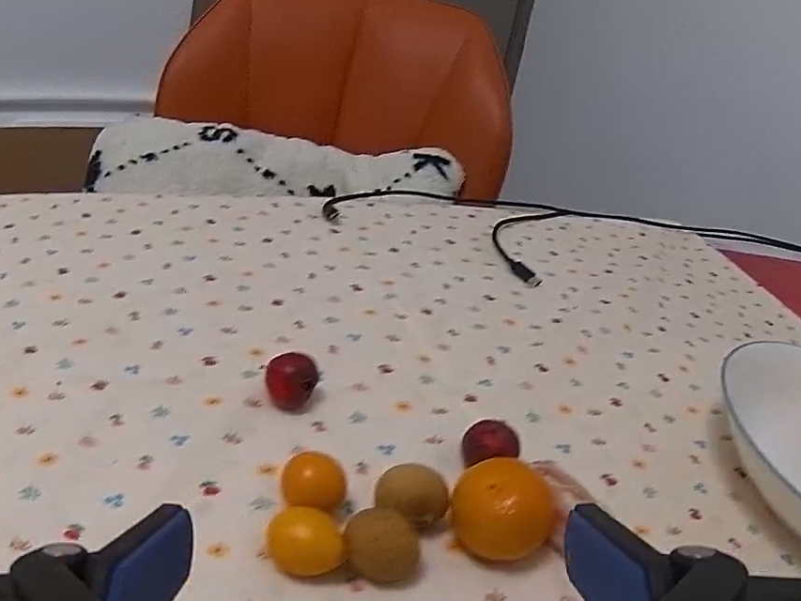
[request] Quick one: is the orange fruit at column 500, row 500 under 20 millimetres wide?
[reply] No
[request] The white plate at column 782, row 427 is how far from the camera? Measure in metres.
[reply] 0.366 metres
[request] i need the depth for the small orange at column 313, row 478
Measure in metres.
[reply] 0.250 metres
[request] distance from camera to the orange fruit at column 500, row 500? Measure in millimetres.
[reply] 245 millimetres
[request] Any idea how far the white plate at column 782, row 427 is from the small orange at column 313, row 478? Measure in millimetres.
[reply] 287 millimetres
